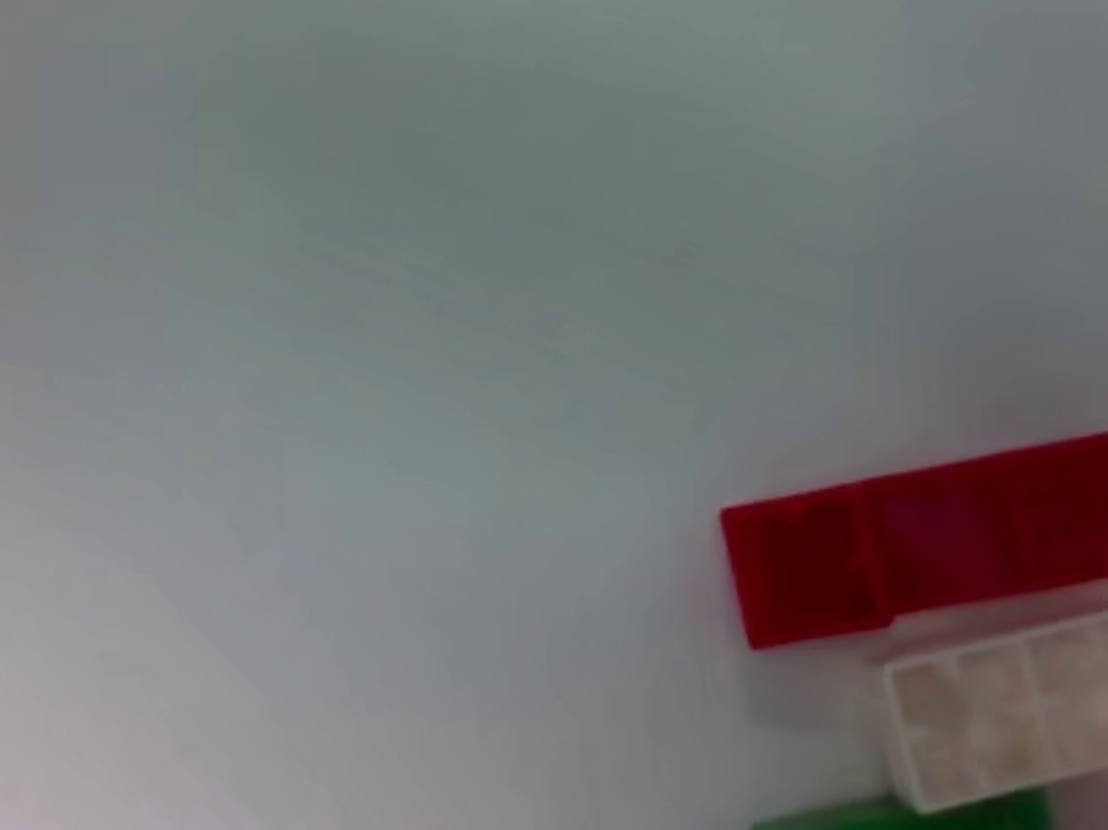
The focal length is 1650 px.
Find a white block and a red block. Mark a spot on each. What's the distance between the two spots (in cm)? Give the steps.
White block: pixel (1032, 708), depth ≈ 18.3 cm
Red block: pixel (948, 533), depth ≈ 18.8 cm
Offset in the image plane ≈ 2.0 cm
Depth offset = 18.8 − 18.3 = 0.5 cm
Total distance = √(offset in the image plane² + depth offset²) = √(2.0² + 0.5²) = 2.1 cm
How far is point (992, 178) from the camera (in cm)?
20.2
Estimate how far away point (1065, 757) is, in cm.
18.1
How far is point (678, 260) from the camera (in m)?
0.199
